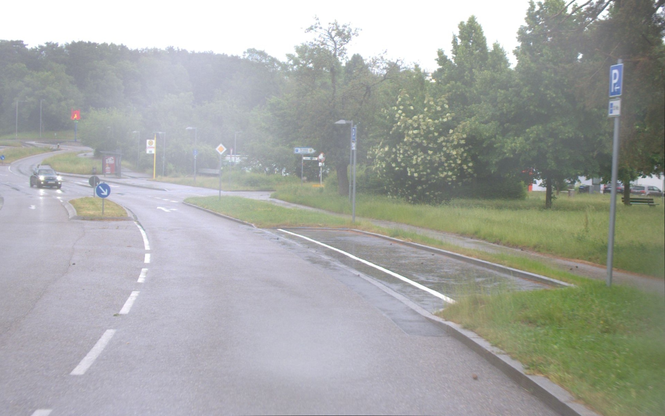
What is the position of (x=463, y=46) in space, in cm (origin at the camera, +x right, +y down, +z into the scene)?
(689, -803, 6126)

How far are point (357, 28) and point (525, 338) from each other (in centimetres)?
4969

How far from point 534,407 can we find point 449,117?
42.0 metres

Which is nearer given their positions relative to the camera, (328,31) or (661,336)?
(661,336)

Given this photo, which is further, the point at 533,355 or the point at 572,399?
the point at 533,355

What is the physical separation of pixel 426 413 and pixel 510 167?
143 ft

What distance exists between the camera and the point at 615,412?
7523 millimetres

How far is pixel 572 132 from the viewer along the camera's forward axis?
1896 inches

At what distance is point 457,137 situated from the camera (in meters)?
49.9

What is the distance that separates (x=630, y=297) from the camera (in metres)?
14.7

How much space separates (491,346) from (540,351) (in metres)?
0.83

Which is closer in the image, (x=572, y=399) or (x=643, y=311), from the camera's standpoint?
(x=572, y=399)

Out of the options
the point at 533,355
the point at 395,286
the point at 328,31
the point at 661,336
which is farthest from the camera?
the point at 328,31

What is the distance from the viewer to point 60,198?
4591 centimetres

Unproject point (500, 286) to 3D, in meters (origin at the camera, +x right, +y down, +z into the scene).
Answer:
(1.95, 0.94, 13.56)

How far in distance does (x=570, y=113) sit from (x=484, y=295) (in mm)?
36912

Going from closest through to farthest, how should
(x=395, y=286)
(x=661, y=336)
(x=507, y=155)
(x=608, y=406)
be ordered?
(x=608, y=406), (x=661, y=336), (x=395, y=286), (x=507, y=155)

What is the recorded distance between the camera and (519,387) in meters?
8.91

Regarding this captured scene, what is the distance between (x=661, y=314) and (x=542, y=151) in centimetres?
3536

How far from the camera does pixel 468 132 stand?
1936 inches

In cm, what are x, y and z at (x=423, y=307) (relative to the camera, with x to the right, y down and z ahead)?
(117, 129, 1490)

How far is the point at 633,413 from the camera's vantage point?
7354mm

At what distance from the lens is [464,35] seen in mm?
61314
